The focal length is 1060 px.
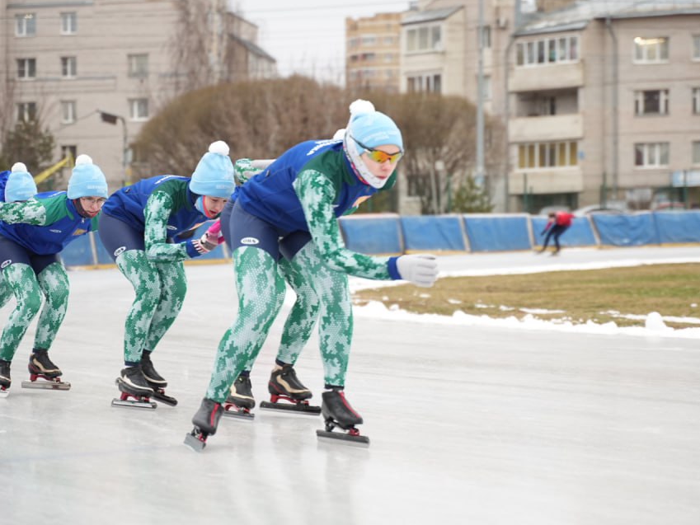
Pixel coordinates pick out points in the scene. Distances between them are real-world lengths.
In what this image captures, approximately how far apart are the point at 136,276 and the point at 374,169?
9.24 ft

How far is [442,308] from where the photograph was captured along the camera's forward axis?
1602 cm

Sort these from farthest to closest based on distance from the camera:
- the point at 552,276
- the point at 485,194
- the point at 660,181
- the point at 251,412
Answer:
the point at 660,181, the point at 485,194, the point at 552,276, the point at 251,412

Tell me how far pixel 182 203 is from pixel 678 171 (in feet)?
200

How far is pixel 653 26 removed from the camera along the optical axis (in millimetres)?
65466

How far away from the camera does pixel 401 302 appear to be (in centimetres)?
1757

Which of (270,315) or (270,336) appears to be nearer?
(270,315)

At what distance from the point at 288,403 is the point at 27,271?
2663mm

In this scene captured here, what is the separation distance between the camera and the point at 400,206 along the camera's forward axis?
222 ft

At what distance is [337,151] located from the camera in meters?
5.96

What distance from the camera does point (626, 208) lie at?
191ft

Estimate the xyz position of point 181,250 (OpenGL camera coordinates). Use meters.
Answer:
(-1.09, 0.08, -6.86)

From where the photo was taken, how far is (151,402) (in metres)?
7.64

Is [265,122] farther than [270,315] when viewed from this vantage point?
Yes

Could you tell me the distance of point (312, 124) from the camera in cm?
5189

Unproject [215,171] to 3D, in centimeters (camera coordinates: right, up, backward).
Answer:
(-89, 61, -703)

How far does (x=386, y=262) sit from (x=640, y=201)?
56791mm

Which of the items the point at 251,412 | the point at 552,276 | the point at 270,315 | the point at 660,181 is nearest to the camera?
the point at 270,315

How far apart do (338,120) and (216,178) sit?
148ft

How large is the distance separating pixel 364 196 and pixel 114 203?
9.03ft

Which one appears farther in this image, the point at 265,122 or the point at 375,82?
the point at 375,82

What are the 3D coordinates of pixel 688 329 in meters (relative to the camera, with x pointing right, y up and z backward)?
(4.04, -0.80, -12.61)

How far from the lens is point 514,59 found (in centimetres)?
7032
